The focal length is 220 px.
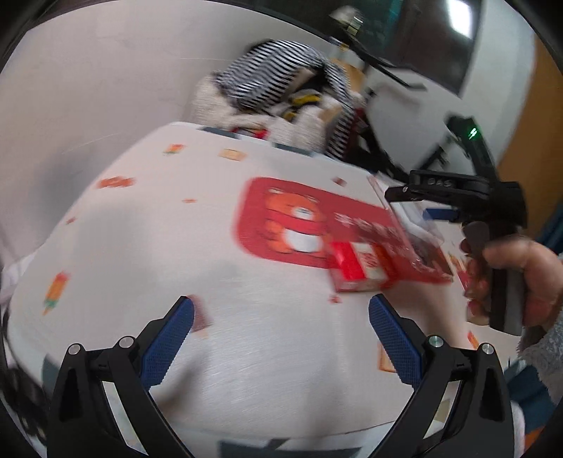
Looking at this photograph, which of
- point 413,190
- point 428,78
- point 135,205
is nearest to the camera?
point 413,190

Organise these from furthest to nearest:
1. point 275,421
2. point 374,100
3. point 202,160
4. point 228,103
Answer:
point 374,100 > point 228,103 > point 202,160 > point 275,421

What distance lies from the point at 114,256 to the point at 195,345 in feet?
0.425

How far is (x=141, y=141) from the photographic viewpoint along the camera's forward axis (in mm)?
347

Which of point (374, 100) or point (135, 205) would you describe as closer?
point (135, 205)

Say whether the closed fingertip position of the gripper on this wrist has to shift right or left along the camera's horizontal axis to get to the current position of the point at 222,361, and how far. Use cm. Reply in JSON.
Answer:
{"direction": "left", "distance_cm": 4.6}

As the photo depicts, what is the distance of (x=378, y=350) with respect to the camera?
0.182 m

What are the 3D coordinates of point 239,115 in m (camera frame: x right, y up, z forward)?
(-0.149, 0.441, 0.709)

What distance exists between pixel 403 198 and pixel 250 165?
0.891ft

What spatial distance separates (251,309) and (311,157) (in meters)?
0.404

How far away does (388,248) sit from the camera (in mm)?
308

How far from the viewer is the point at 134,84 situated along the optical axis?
0.548 meters

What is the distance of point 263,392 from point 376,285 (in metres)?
0.168

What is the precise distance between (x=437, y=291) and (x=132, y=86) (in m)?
1.101

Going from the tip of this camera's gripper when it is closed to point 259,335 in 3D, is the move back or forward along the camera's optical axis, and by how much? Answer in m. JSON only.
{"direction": "forward", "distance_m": 0.042}

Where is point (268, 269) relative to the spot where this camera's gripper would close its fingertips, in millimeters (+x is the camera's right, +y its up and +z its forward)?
(-12, -3, 97)

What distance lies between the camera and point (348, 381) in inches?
6.12

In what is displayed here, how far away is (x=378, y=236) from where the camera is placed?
12.76 inches

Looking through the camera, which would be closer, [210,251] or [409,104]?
[210,251]

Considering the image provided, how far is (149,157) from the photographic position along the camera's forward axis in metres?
0.318

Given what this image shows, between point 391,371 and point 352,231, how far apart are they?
0.206 m

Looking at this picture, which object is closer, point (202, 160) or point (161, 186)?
point (161, 186)

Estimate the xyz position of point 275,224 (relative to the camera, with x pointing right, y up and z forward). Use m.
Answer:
(-0.006, 0.012, 0.281)

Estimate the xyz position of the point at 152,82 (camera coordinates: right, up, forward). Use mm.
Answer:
(-516, 614, 601)

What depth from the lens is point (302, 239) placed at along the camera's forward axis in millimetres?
274

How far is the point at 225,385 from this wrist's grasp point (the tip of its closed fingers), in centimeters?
9.2

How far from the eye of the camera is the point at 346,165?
1.706 feet
